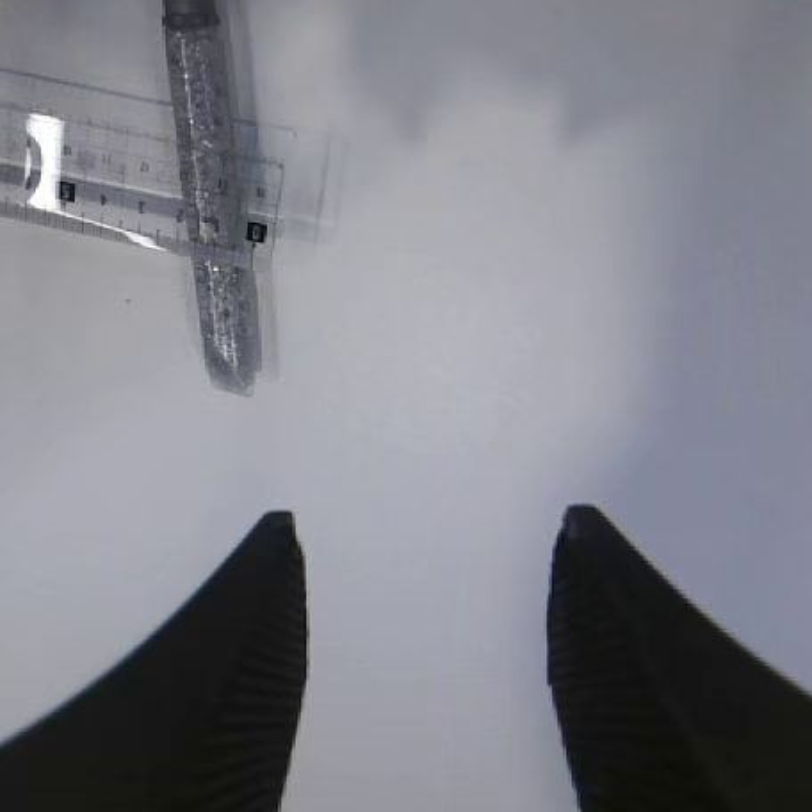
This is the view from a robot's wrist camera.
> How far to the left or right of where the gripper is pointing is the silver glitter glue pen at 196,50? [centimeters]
It's 5.3 centimeters left.
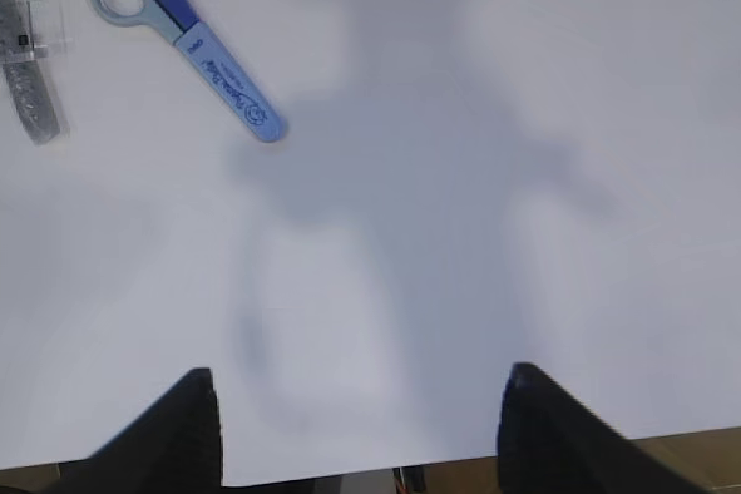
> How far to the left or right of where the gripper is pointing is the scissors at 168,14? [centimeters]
It's 8.9 centimeters left.
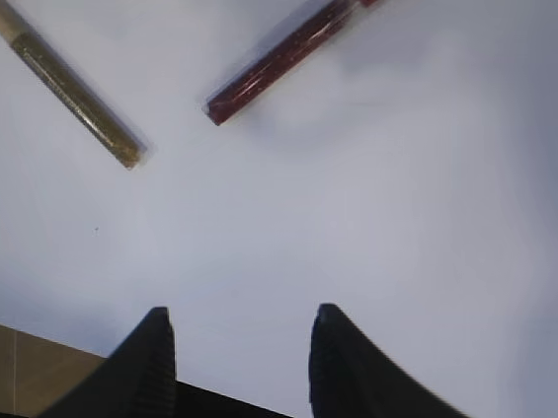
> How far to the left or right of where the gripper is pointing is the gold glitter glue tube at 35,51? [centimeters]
It's 11.5 centimeters left.
